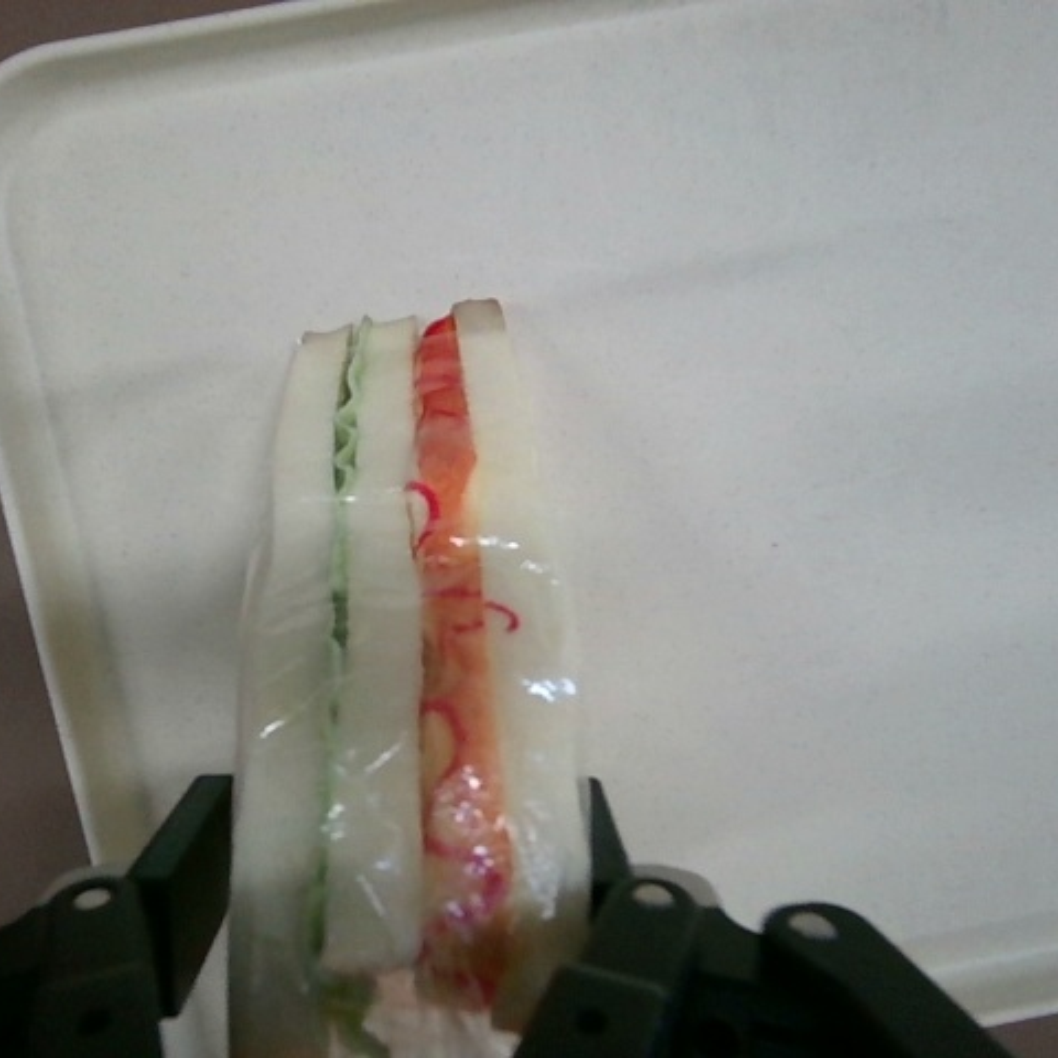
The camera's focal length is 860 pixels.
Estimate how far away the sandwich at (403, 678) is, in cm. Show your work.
True span ≈ 5.0 cm
Opposite edges: (243, 678), (574, 678)
Span in pixels = 574 - 243 = 331 px
Depth = focal length · true span / span in pixels = 860 · 5.0 / 331 = 13.0 cm
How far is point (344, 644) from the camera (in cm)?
12.6
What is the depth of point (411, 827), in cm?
11.5
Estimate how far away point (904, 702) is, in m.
0.215
